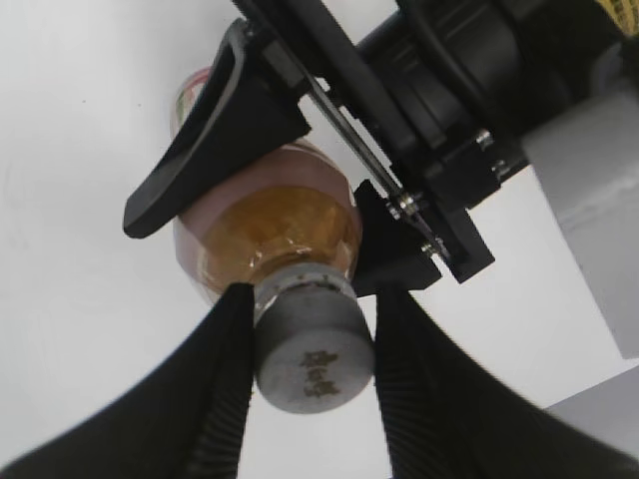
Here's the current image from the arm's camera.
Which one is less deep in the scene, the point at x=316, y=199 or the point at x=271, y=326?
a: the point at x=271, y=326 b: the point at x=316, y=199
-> a: the point at x=271, y=326
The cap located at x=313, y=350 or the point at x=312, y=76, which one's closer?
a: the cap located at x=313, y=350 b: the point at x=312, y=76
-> a: the cap located at x=313, y=350
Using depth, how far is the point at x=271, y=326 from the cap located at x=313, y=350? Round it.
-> 1 centimetre
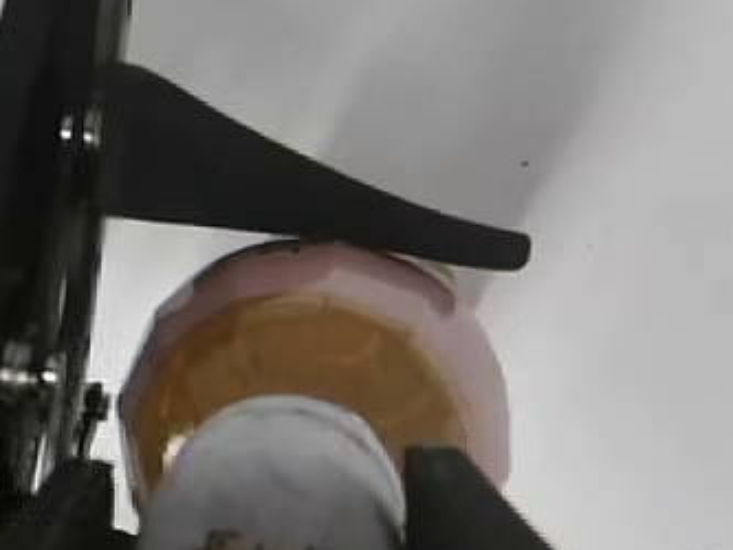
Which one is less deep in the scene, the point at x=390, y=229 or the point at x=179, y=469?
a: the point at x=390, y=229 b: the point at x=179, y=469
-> b: the point at x=179, y=469
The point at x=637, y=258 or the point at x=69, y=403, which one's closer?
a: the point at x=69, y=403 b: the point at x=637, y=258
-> a: the point at x=69, y=403
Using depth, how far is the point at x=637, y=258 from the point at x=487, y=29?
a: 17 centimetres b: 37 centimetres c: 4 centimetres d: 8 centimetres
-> d: 8 centimetres
